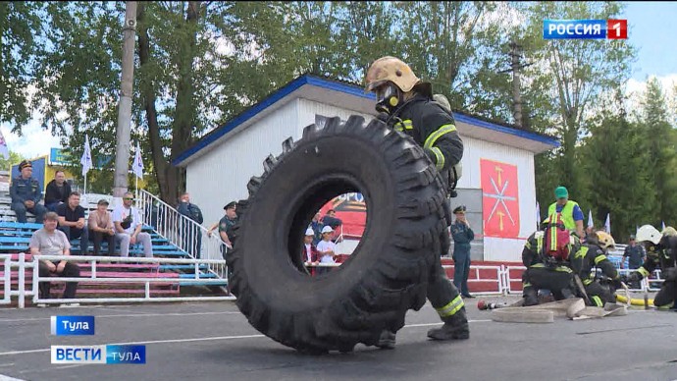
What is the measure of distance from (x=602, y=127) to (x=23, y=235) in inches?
1290

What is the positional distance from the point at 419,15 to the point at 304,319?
1183 inches

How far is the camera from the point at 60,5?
18.7 metres

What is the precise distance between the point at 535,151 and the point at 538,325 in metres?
17.6

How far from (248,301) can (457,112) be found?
52.2ft

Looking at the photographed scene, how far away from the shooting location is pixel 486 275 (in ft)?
59.1

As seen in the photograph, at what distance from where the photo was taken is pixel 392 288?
4109 mm

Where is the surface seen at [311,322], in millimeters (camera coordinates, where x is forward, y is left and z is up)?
(4230, 165, -808)

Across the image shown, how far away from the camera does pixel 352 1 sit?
29188mm

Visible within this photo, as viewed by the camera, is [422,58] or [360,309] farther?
[422,58]

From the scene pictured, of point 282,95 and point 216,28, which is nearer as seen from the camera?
point 282,95

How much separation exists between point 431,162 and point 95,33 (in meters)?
19.5

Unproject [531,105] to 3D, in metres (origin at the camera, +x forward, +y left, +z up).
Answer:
(36.88, -10.29, 4.53)

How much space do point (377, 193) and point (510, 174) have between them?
19060 millimetres

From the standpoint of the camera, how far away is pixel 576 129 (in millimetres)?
40219

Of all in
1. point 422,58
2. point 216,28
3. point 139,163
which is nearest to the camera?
point 139,163

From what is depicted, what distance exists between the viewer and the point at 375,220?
436cm

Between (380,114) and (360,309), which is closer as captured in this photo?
(360,309)

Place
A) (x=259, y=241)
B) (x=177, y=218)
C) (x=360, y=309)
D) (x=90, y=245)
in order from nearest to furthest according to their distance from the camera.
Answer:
1. (x=360, y=309)
2. (x=259, y=241)
3. (x=90, y=245)
4. (x=177, y=218)

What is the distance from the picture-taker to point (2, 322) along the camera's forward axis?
22.4 feet

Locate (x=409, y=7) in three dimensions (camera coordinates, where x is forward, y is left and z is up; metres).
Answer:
(29.86, -3.07, 7.91)

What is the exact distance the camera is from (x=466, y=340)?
5512mm

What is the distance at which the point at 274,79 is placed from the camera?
2338cm
